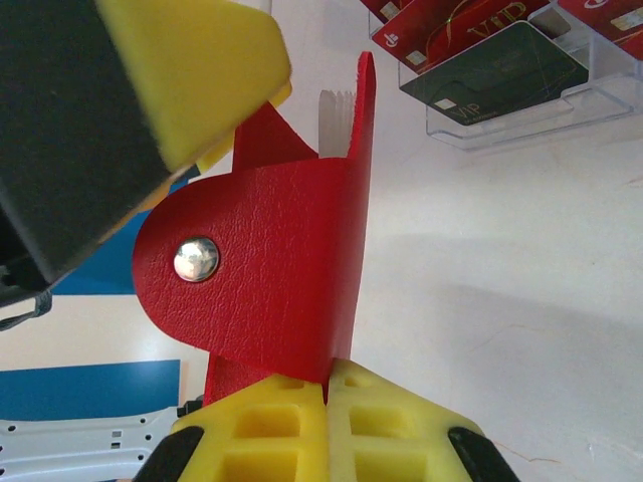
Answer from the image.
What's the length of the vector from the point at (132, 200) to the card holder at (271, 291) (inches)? I'd say 1.2 in.
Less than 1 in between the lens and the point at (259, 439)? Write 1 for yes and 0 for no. 0
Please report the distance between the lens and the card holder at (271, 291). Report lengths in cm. That's 7.9 cm.
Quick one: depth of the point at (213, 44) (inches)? Estimated at 3.0 in.
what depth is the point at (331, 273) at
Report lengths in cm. 7.9 cm, roughly.
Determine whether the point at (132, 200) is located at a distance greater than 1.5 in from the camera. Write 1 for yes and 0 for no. 1
